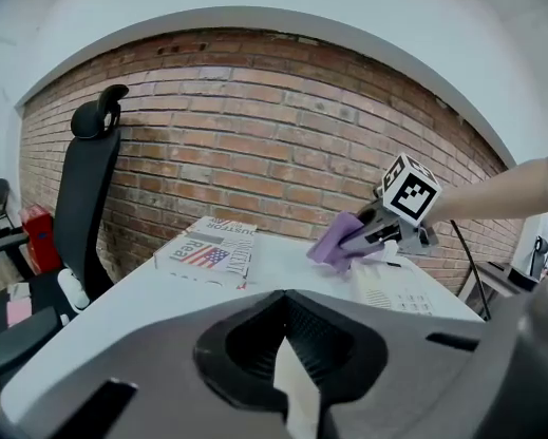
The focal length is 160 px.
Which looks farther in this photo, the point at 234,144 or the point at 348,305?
the point at 234,144

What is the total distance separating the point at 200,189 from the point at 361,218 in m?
0.48

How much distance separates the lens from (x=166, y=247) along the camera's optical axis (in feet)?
0.90

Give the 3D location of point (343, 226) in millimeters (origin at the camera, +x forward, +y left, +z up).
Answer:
(278, -128, -13)

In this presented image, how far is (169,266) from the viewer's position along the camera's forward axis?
25.4cm

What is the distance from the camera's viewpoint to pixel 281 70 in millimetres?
396

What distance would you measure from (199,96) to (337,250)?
0.61m

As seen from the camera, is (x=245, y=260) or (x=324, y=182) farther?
(x=324, y=182)

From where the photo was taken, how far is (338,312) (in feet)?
0.25

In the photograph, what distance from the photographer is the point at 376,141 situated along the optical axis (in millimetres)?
451

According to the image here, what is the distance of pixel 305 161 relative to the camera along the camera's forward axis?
47.8 centimetres

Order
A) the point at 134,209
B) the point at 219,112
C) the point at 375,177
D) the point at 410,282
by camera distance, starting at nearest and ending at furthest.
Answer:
the point at 410,282 → the point at 219,112 → the point at 375,177 → the point at 134,209

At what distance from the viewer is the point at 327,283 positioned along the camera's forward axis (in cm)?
33.2

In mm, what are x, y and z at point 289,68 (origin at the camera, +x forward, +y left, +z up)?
(393, -46, 491)

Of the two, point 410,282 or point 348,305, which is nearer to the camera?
point 348,305

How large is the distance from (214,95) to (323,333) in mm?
621

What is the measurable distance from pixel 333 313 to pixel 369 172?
543 millimetres

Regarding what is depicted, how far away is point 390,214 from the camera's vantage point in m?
0.22

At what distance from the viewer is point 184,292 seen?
0.23 metres

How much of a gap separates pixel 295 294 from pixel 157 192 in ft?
2.03

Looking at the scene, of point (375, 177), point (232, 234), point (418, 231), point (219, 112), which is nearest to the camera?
point (418, 231)

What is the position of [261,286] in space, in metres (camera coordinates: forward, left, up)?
(0.289, 0.024, -0.127)

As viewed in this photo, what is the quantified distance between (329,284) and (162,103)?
769mm
